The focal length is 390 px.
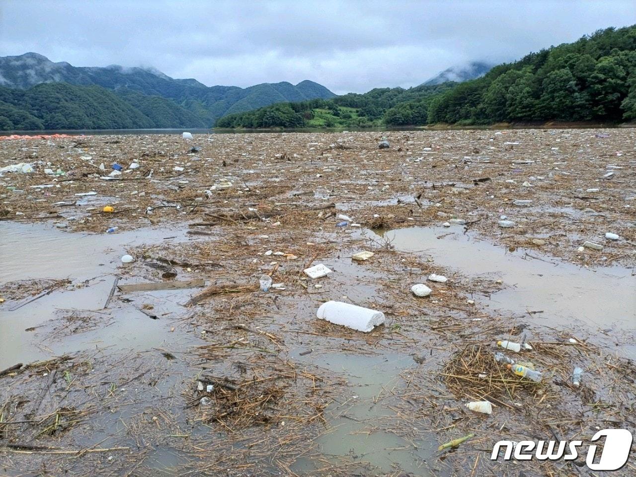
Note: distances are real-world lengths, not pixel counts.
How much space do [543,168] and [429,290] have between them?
24.8 ft

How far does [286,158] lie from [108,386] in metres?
10.5

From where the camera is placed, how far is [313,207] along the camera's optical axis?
598 cm

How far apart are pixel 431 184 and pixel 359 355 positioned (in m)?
5.98

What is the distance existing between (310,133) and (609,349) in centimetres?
2682

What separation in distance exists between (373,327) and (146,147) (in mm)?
14805

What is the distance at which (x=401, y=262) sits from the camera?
380 centimetres

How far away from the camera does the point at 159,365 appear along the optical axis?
89.2 inches

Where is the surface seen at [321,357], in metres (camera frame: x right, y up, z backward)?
(0.02, -0.72, -2.34)

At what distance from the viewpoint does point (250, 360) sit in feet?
7.61

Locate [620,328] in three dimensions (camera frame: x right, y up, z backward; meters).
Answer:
(2.01, -0.60, -2.57)

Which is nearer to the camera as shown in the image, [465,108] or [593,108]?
[593,108]

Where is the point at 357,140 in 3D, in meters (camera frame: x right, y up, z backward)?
(1.85, 4.53, -17.84)

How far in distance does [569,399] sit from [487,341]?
0.56 meters

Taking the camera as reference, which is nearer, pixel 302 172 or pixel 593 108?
pixel 302 172

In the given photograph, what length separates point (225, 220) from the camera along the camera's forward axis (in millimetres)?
5363

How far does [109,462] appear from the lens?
5.32ft

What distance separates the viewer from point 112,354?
93.7 inches

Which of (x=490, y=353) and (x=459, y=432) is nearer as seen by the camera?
(x=459, y=432)

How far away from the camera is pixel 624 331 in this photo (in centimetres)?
252

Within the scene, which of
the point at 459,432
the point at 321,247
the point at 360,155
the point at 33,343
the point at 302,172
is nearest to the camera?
the point at 459,432

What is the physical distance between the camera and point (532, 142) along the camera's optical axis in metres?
14.3

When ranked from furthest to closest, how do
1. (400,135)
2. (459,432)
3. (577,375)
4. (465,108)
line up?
(465,108) > (400,135) > (577,375) > (459,432)
